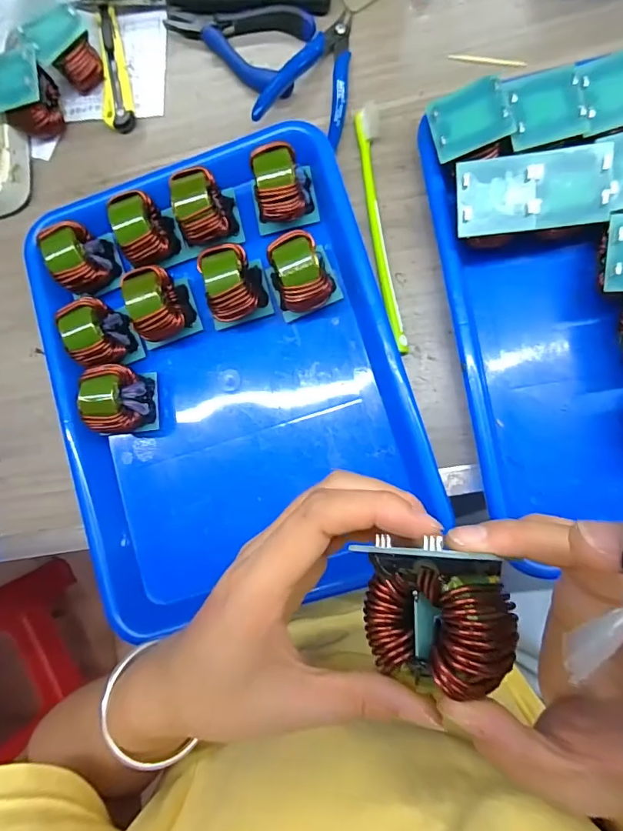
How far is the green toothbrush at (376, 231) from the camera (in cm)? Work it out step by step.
Opposite edges: (365, 108), (400, 354)
True size parallel to the image plane ~ 18.5 cm
Apparent size = sqrt((400 - 365)**2 + (354 - 108)**2) = 248 px
Focal length ~ 440 px
Distance = focal length * true size / apparent size = 440 * 18.5 / 248 = 32.8 cm
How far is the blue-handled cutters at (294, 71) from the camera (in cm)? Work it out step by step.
Opposite edges: (336, 20), (335, 151)
True size parallel to the image plane ~ 9.9 cm
Apparent size = sqrt((336 - 335)**2 + (151 - 20)**2) = 131 px
Distance = focal length * true size / apparent size = 440 * 9.9 / 131 = 33.3 cm
